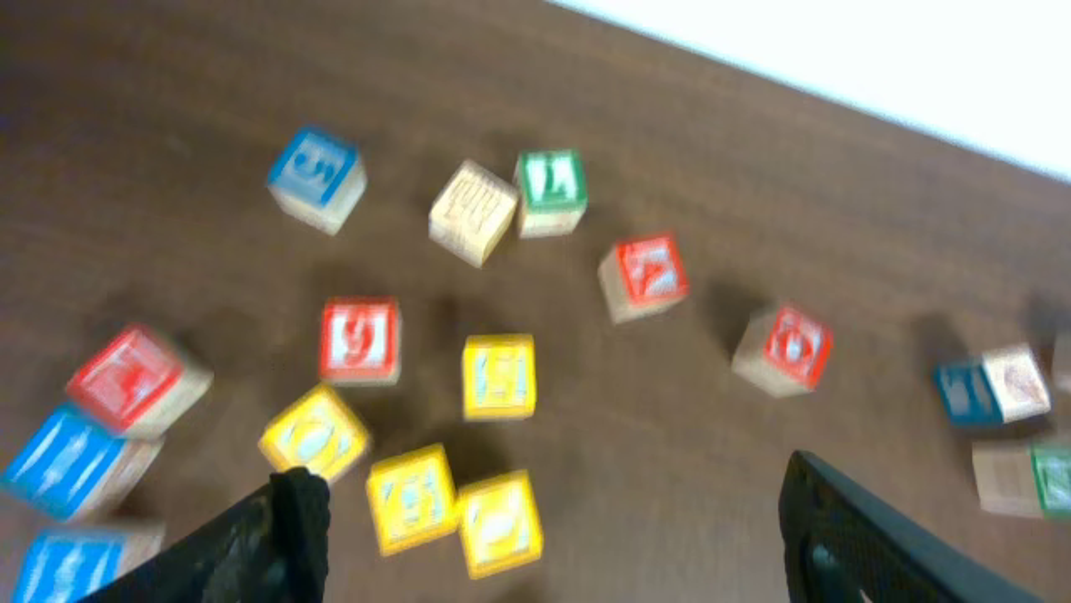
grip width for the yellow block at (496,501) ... 1.3 inches
